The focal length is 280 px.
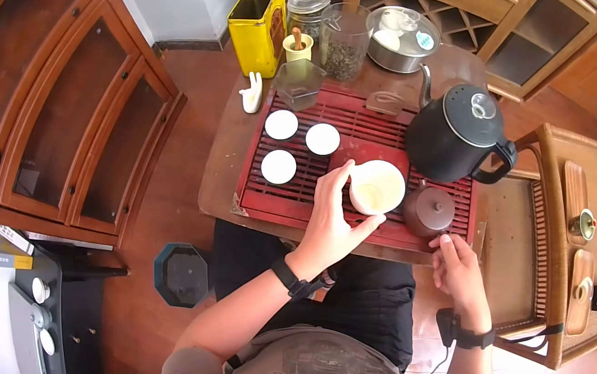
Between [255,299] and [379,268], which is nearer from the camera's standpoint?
[255,299]

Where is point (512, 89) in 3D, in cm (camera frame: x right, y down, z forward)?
(107.3, -53.8, 108.6)

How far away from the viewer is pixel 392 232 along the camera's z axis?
450mm

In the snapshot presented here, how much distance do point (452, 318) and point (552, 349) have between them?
0.449 meters

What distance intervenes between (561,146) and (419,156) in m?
0.527

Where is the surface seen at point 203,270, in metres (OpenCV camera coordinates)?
(-0.339, 0.277, 0.909)

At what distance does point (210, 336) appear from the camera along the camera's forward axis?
0.350 meters

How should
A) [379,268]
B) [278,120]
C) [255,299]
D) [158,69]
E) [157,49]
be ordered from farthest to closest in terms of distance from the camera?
[157,49], [158,69], [379,268], [278,120], [255,299]

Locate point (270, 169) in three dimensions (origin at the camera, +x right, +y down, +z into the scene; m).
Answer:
(-0.044, -0.026, 0.438)

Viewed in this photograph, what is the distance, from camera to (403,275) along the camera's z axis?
57.6cm

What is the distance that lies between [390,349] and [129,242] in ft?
4.018

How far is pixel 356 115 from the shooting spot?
50.7cm

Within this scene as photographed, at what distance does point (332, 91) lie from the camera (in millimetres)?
519

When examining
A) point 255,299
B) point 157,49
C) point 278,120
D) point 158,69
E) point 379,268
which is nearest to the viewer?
point 255,299

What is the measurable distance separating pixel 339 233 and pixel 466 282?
20.1 centimetres

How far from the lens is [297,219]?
1.497ft

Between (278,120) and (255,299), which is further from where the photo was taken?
(278,120)

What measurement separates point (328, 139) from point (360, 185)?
92 millimetres

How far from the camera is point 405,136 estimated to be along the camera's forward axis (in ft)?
1.606

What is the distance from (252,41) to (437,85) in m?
0.432

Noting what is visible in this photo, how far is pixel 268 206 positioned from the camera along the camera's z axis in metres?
0.470

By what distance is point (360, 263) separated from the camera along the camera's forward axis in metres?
0.626

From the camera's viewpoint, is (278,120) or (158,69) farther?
(158,69)
